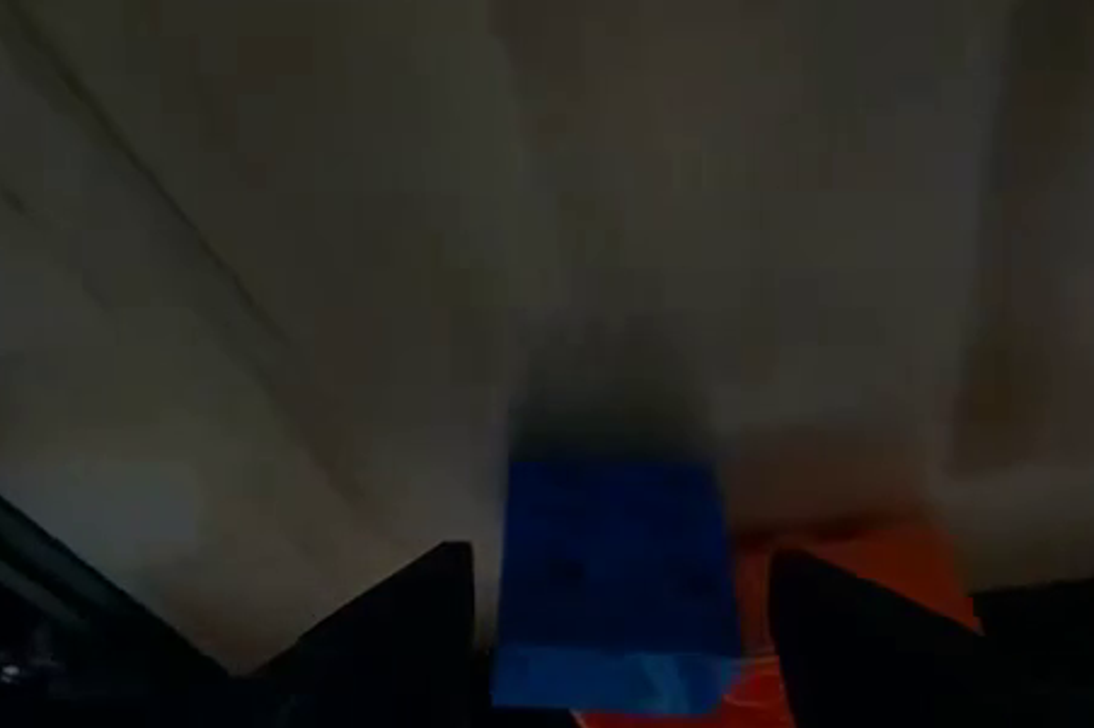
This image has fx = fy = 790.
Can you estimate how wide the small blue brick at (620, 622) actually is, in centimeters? 3.1cm
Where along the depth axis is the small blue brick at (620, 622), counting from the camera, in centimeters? 10.3cm
